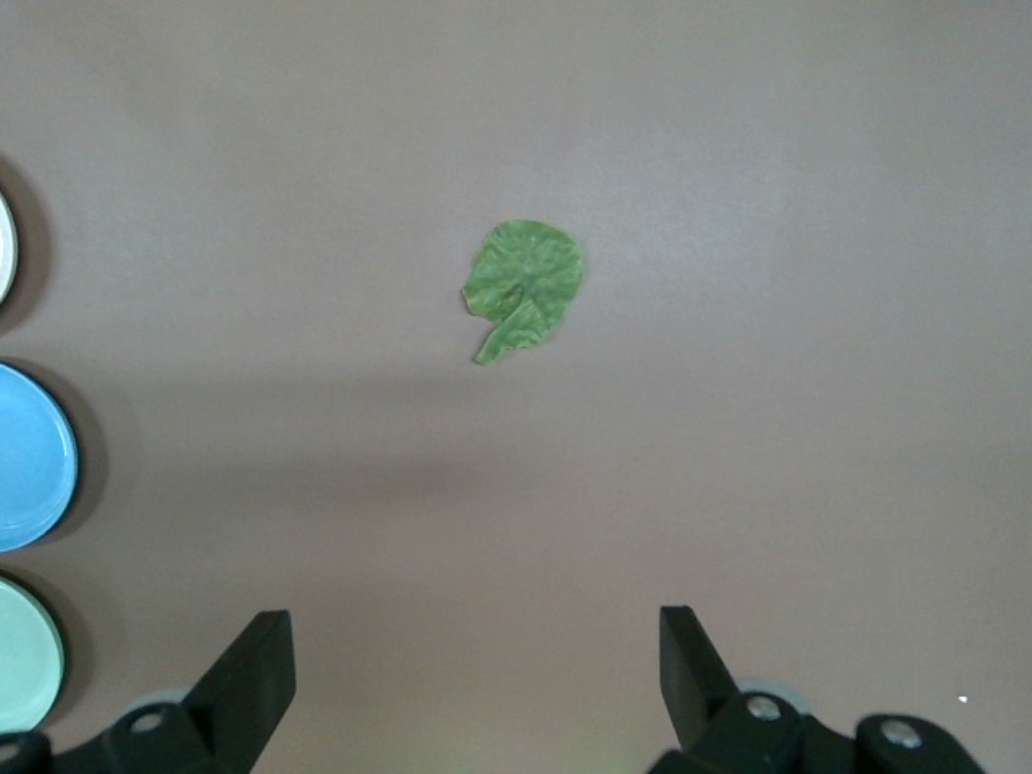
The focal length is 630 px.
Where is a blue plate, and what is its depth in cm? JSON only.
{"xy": [29, 458], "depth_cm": 62.7}
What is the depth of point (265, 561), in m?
0.651
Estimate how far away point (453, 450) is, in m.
0.629
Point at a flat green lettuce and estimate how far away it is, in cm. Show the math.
Location: (524, 291)
Edges: (481, 363), (550, 225)
Span in pixels = sqrt((550 - 481)**2 + (363 - 225)**2) = 154 px
True span ~ 14.8 cm
Distance from the camera = focal length * true span / span in pixels = 630 * 14.8 / 154 = 60.5 cm
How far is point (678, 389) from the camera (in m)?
0.615
